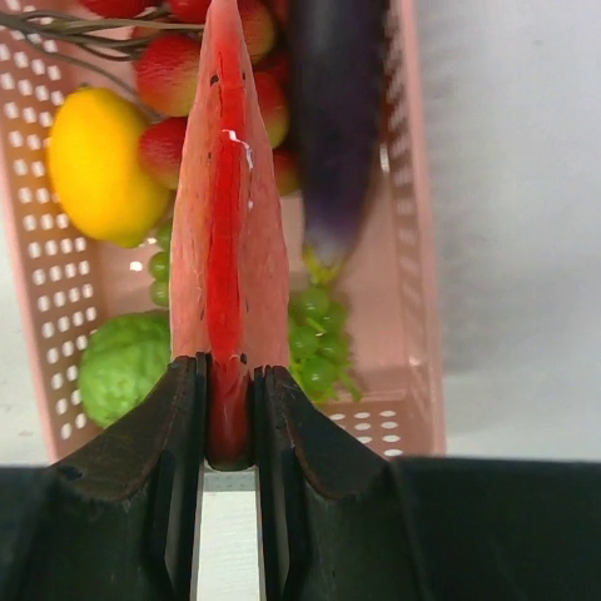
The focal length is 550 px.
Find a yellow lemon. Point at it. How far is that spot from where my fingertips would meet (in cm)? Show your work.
Where the fingertips would meet: at (230, 366), depth ≈ 14.9 cm
Yellow lemon: at (114, 199), depth ≈ 29.6 cm
Ahead = object depth − fingertip depth = 29.6 − 14.9 = 14.7 cm
Right of the fingertips ≈ -6.6 cm
Down from the fingertips ≈ -7.3 cm
Straight-line distance = √(ahead² + right² + down²) = √(14.7² + (-6.6)² + (-7.3)²) = 17.7 cm
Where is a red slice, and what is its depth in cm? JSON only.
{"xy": [228, 243], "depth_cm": 14.3}
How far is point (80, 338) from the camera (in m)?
0.33
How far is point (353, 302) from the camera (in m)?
0.34
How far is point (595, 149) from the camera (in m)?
0.30
